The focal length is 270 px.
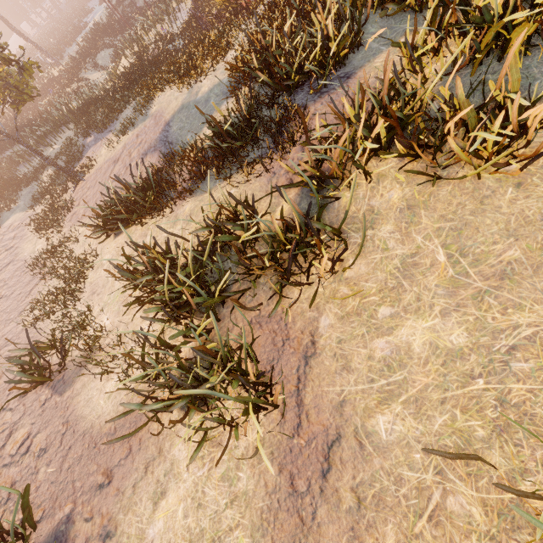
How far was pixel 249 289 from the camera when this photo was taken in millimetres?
4945

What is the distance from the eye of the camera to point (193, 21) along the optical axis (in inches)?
698

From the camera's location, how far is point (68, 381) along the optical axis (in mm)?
5922

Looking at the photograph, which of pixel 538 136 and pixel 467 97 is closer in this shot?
pixel 538 136

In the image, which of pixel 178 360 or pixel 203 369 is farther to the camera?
pixel 203 369

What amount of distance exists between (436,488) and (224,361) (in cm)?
278

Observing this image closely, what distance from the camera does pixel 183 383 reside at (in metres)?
3.79

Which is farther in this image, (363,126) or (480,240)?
(363,126)

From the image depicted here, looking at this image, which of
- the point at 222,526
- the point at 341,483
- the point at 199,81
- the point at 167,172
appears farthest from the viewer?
the point at 199,81

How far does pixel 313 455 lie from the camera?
10.7ft

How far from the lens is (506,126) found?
3762 mm

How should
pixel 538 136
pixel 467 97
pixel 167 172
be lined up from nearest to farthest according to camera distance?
pixel 538 136 < pixel 467 97 < pixel 167 172

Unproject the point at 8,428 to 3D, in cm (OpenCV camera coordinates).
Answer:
(-548, 329, 567)

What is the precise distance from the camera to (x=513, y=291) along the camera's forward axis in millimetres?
3064

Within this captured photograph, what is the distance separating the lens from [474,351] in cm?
301

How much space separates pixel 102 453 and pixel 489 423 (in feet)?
18.2

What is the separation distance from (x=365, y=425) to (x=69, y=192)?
573 inches

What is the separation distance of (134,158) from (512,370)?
1182 cm

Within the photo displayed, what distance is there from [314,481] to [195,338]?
2647 mm

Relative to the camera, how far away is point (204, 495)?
141 inches

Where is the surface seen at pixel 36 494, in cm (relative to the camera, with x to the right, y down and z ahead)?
(-394, 374, 455)

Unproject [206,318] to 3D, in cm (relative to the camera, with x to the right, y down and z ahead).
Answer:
(-116, 84, 485)

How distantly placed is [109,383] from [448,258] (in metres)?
6.34
